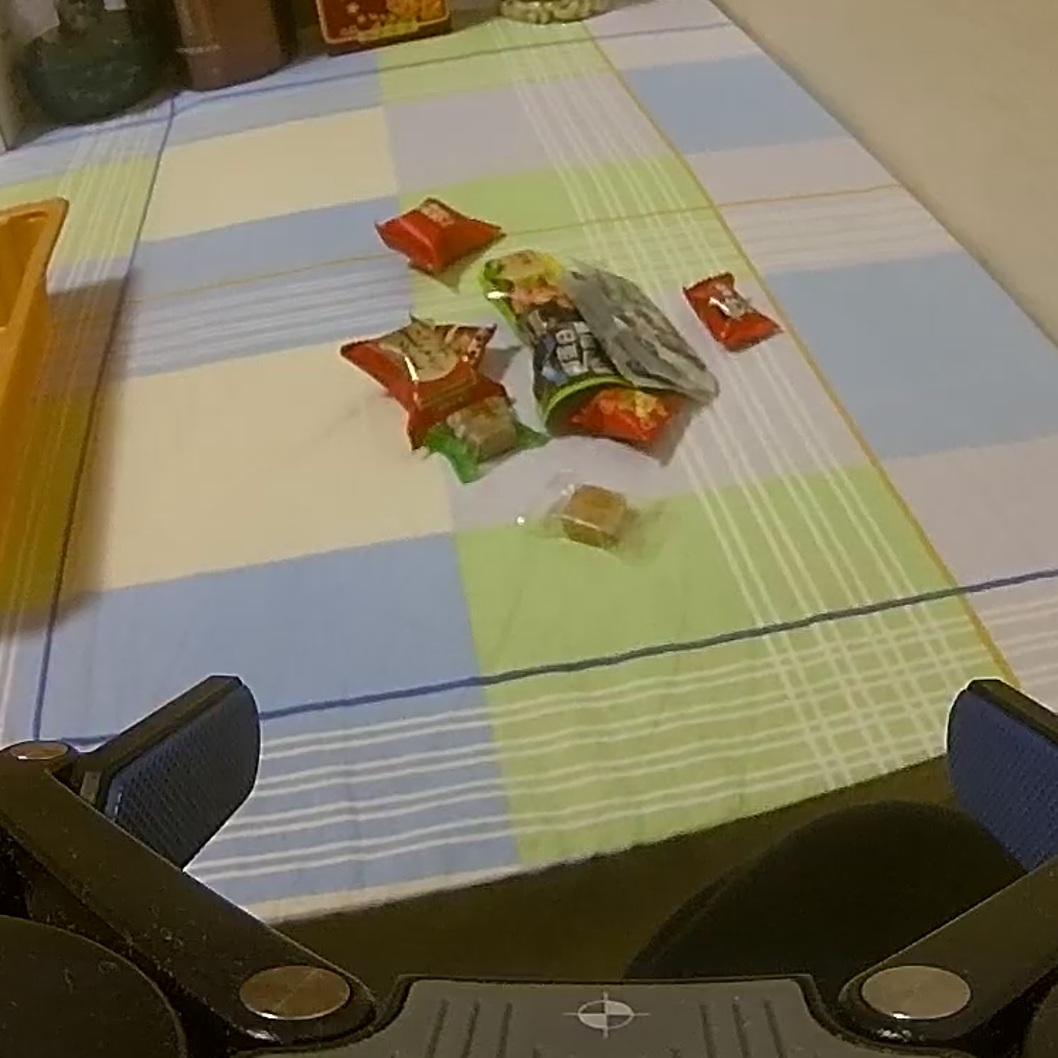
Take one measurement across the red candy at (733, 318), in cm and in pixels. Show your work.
Physical span ~ 4.2 cm
Opposite edges: (698, 280), (756, 342)
Span in the image = sqrt((756 - 698)**2 + (342 - 280)**2) = 85 px
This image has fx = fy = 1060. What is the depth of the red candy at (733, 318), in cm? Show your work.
Depth = focal length * physical span / span in the image = 1060 * 4.2 / 85 = 52.4 cm
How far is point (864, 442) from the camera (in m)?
0.44
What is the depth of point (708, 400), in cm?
47.0
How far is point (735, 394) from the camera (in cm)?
47.2
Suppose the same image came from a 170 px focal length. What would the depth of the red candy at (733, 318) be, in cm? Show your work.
Depth = focal length * physical span / span in the image = 170 * 4.2 / 85 = 8.4 cm
